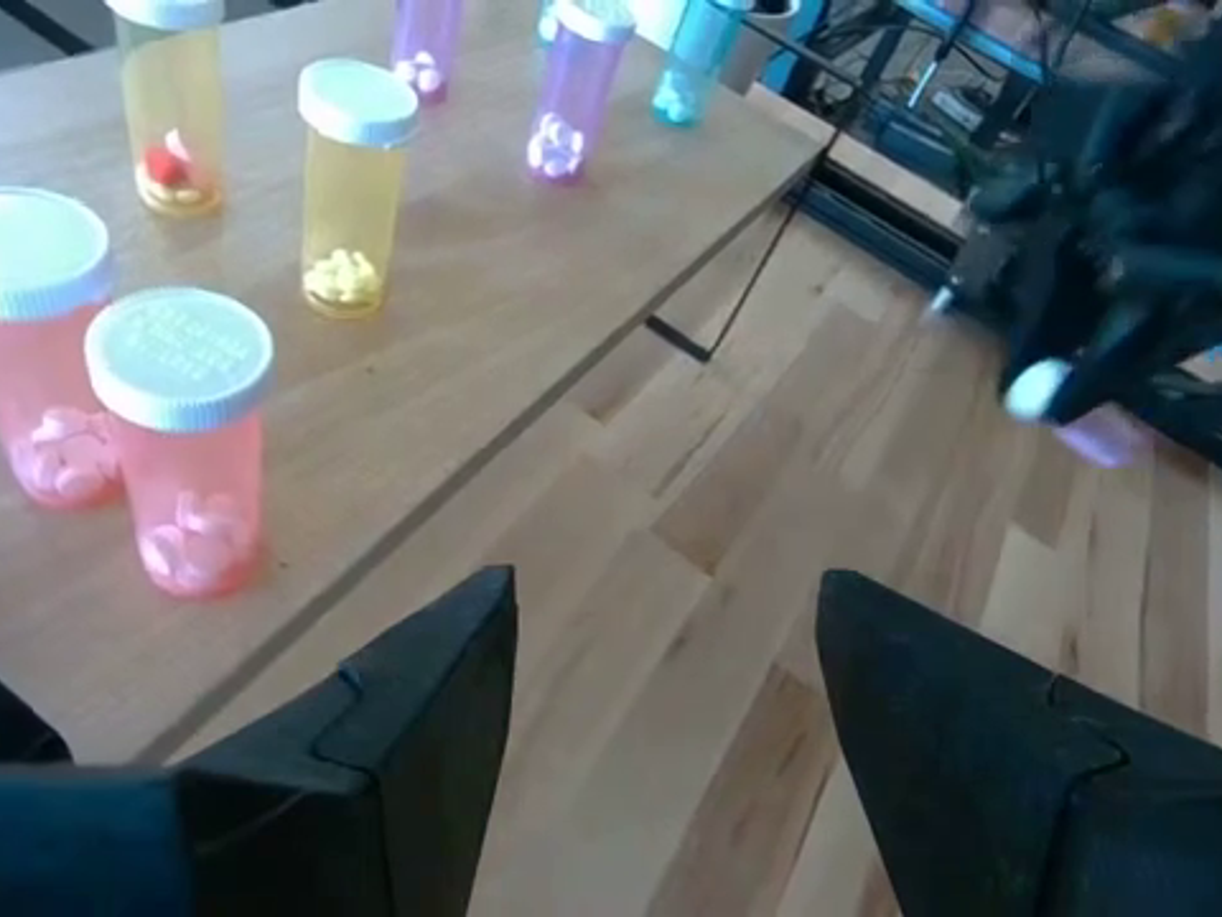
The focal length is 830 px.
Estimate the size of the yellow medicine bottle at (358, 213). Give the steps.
Actual size ≈ 6.4 cm
Edges: (358, 62), (358, 314)
Size in the image = 314 − 62 = 252 px
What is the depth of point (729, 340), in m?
0.528
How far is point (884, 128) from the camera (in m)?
2.341
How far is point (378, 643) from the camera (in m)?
0.080
